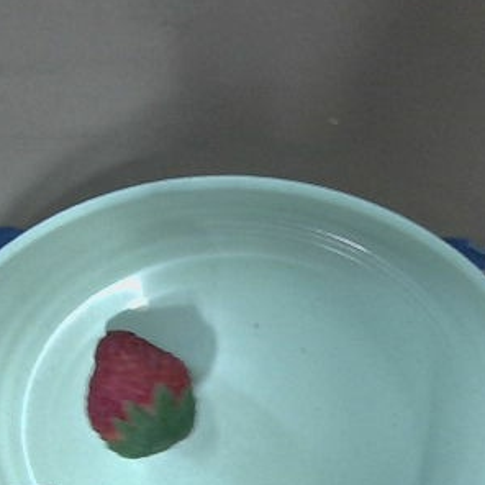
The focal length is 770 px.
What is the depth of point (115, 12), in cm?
19.5
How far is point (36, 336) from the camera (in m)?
0.23
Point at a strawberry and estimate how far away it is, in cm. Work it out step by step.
Position in the image: (141, 395)
Edges: (140, 338), (140, 456)
Span in pixels = 456 - 338 = 118 px
Real span ~ 3.6 cm
Depth = focal length * real span / span in pixels = 770 * 3.6 / 118 = 23.5 cm
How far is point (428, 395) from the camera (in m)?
0.23
